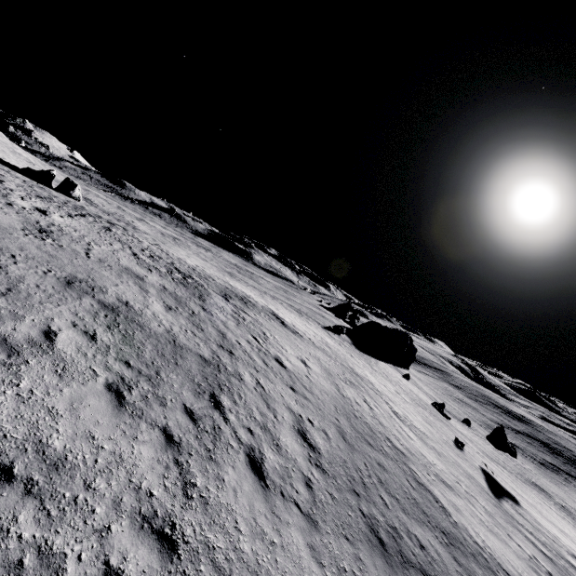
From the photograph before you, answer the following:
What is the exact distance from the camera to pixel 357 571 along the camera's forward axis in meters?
7.27

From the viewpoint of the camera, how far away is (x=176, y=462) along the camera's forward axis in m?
6.73

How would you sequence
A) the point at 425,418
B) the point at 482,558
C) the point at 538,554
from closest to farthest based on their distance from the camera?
the point at 482,558
the point at 538,554
the point at 425,418

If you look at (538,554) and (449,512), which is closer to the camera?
(449,512)

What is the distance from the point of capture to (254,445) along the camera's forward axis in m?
8.80

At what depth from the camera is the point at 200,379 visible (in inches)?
395

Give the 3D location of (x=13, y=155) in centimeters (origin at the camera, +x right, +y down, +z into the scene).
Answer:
(-4151, -1990, 4485)

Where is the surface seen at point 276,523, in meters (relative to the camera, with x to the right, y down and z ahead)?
(-0.26, 5.51, 6.99)

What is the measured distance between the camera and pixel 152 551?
4948 mm

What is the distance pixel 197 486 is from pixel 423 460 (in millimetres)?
14579

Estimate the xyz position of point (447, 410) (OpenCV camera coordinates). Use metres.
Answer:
(28.24, 21.90, 53.02)

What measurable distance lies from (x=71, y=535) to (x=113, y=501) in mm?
778

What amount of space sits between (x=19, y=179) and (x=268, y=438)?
32747mm

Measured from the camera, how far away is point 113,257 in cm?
1704

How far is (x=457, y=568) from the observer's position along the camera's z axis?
31.1 ft

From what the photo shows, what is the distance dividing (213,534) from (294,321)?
26.7 m

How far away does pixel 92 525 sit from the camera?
15.6 ft

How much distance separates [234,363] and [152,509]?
710 cm

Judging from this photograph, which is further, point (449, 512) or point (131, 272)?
point (131, 272)

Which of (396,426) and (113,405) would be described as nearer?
(113,405)

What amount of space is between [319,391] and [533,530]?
17.0m

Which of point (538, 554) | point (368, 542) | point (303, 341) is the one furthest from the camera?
point (303, 341)

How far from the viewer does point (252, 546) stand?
20.1 ft
